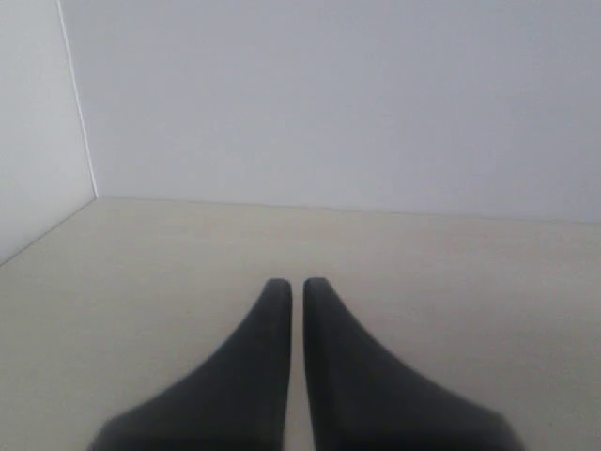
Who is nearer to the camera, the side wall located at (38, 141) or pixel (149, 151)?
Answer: The nearer one is the side wall located at (38, 141).
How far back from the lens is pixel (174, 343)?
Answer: Around 17.1 inches.
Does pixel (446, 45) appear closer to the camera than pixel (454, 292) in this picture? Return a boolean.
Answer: false
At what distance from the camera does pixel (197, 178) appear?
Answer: Looks like 28.8 inches.
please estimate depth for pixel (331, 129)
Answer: Pixel (331, 129) sits about 26.3 inches away.
